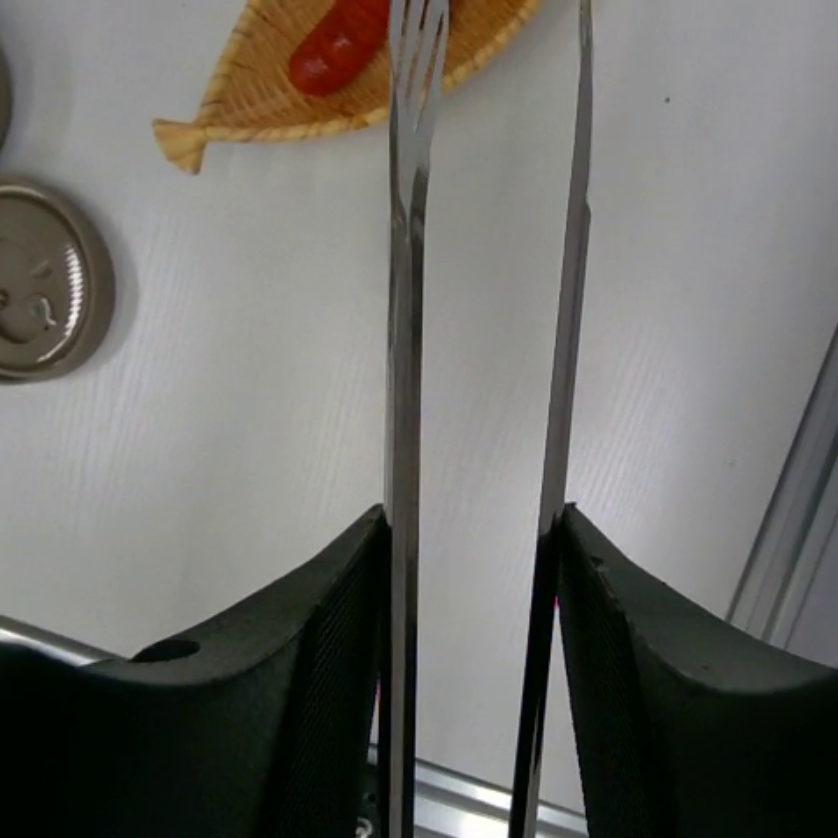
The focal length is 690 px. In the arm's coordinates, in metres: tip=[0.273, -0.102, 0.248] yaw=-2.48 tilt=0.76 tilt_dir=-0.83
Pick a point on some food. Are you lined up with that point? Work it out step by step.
Food: at (344, 42)
Going straight down, the gripper lands at: (505, 413)
Offset right in the picture ~ -0.081 m
Offset up in the picture ~ 0.184 m
Picture right, in the arm's axes = (cos(yaw), sin(yaw)) = (cos(-2.48), sin(-2.48)) = (-0.789, -0.614)
Picture up, in the arm's axes = (-sin(yaw), cos(yaw)) = (0.614, -0.789)
Move = offset right * picture right + offset up * picture up = -0.081 * (-0.789, -0.614) + 0.184 * (0.614, -0.789) = (0.177, -0.095) m
Target = tip + move = (0.273, -0.102) + (0.177, -0.095) = (0.450, -0.197) m
Distance to move = sqrt(0.177**2 + (-0.095)**2) = 0.201 m
Lined up (within 0.02 m)? 0.201 >= 0.02, so no
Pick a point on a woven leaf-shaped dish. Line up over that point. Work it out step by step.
Woven leaf-shaped dish: at (251, 104)
Going straight down, the gripper lands at: (505, 413)
Offset right in the picture ~ -0.128 m
Offset up in the picture ~ 0.156 m
Picture right, in the arm's axes = (cos(yaw), sin(yaw)) = (cos(-2.48), sin(-2.48)) = (-0.789, -0.614)
Picture up, in the arm's axes = (-sin(yaw), cos(yaw)) = (0.614, -0.789)
Move = offset right * picture right + offset up * picture up = -0.128 * (-0.789, -0.614) + 0.156 * (0.614, -0.789) = (0.197, -0.044) m
Target = tip + move = (0.273, -0.102) + (0.197, -0.044) = (0.470, -0.146) m
Distance to move = sqrt(0.197**2 + (-0.044)**2) = 0.202 m
Lined up to begin with (within 0.02 m)? 0.202 >= 0.02, so no
